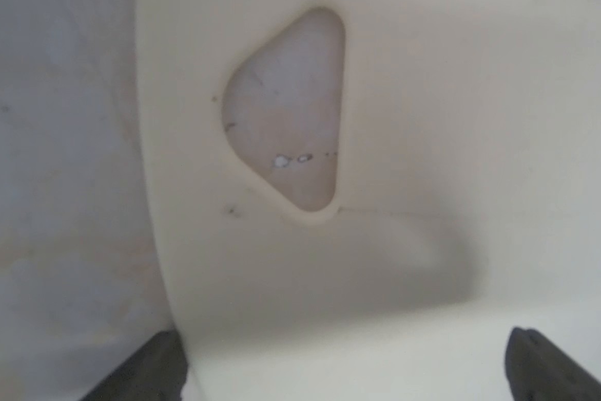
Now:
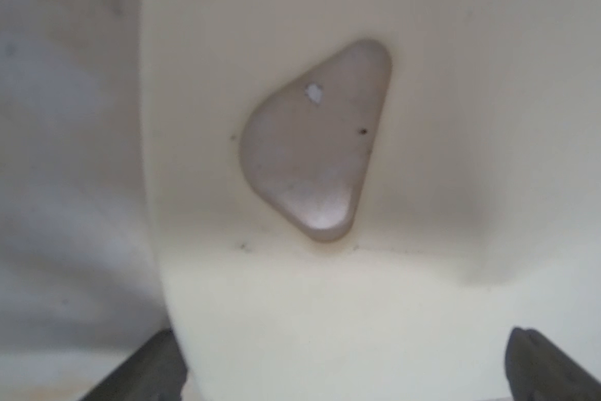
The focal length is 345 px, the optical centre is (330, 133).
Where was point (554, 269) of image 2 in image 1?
[578, 91]
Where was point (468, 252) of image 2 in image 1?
[468, 50]
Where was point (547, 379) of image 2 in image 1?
on the gripper
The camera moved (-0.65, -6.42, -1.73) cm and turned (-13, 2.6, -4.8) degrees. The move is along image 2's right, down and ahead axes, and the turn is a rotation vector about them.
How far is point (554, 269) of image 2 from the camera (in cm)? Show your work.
Match in image 1: (578, 91)
Lens distortion: small, but non-square pixels can throw off triangulation
Depth by eye ≈ 10.6 cm
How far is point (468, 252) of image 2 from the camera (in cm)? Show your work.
Match in image 1: (468, 50)
Lens distortion: small, but non-square pixels can throw off triangulation
Depth by eye ≈ 9.5 cm
